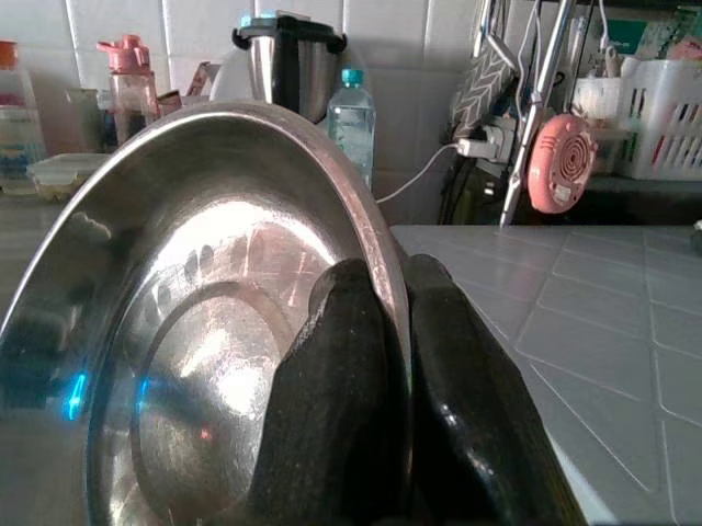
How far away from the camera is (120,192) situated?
0.151 metres

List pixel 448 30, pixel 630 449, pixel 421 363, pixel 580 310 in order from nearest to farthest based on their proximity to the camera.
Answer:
pixel 421 363 < pixel 630 449 < pixel 580 310 < pixel 448 30

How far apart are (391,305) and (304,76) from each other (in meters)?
0.747

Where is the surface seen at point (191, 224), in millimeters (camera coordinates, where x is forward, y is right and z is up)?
(163, -60, 13)

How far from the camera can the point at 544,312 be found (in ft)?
1.441

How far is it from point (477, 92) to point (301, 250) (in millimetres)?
811

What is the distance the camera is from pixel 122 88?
0.766 metres

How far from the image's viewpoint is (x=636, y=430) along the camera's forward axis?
11.17 inches

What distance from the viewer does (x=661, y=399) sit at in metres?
0.316

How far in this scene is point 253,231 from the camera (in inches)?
5.89

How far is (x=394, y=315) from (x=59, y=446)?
0.489 feet

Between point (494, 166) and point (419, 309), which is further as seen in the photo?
point (494, 166)

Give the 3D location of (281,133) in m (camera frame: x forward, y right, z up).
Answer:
(0.104, -0.017, 0.030)

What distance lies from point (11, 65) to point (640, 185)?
1047 mm

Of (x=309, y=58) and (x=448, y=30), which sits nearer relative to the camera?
(x=309, y=58)

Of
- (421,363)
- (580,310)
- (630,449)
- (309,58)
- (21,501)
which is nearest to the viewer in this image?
(421,363)

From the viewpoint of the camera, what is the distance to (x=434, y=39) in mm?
962

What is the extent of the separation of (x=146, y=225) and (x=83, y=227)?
20 millimetres

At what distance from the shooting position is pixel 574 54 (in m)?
0.851

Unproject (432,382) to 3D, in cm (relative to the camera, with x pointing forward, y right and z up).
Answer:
(6.2, 1.1, -1.7)

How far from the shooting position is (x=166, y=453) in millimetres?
150

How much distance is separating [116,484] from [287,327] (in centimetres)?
8.7

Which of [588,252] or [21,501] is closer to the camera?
[21,501]
